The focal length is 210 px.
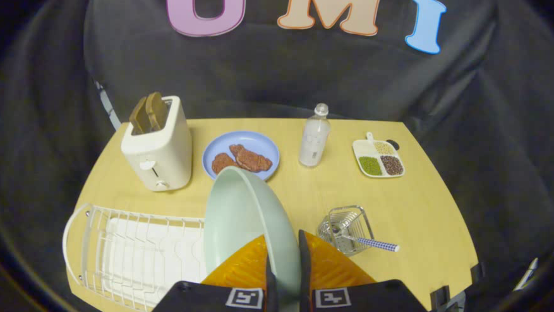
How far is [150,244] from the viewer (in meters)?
0.359

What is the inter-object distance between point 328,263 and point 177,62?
799 mm

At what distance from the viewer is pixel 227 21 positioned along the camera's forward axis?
0.516m

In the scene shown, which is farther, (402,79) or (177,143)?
(402,79)

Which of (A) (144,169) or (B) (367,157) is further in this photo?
(B) (367,157)

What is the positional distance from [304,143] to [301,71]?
1.167ft

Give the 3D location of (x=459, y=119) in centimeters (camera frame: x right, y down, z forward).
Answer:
(91.6, -21.1, 72.3)

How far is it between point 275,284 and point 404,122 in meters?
0.968

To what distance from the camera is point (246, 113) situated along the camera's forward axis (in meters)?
0.834

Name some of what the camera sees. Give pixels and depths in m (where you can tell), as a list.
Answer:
- table (431, 215): 0.437 m
- dish rack (135, 254): 0.335 m
- wire basket (347, 224)

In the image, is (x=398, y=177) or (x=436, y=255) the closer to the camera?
(x=436, y=255)

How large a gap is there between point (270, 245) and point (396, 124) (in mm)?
834

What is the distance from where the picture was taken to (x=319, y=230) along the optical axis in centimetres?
40.7

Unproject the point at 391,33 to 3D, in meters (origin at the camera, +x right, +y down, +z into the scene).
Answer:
(0.395, -0.502, 0.521)

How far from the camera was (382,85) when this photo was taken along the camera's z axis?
69.2cm

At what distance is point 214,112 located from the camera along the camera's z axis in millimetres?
820

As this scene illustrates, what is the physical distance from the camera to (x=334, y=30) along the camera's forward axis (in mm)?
545

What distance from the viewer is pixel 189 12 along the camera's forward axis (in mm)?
466
